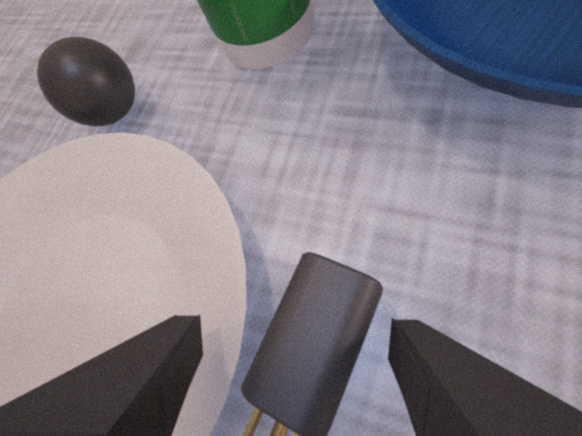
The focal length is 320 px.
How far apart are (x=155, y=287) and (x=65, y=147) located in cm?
8.5

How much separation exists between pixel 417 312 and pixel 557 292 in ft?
0.145

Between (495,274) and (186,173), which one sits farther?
(186,173)

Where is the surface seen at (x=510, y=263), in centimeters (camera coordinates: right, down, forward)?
(7.6, 1.6, 11.0)

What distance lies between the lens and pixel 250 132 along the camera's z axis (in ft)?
0.515

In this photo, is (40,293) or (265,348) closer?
(265,348)

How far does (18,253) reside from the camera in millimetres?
155

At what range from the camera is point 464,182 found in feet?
0.407

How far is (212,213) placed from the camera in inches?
4.92

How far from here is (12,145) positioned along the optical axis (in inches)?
7.74

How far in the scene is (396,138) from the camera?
138 mm

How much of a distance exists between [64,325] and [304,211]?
0.115 metres

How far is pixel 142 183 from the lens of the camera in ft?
0.480

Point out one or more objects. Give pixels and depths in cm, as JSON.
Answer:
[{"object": "plug", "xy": [311, 347], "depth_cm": 8.9}, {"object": "ball", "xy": [86, 81], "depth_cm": 14.8}, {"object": "plate", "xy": [117, 263], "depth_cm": 14.3}]

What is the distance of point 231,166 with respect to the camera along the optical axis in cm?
15.2

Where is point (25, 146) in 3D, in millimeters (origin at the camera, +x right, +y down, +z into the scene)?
(-161, -43, 194)

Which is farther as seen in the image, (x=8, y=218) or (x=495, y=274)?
(x=8, y=218)

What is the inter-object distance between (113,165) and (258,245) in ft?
0.264
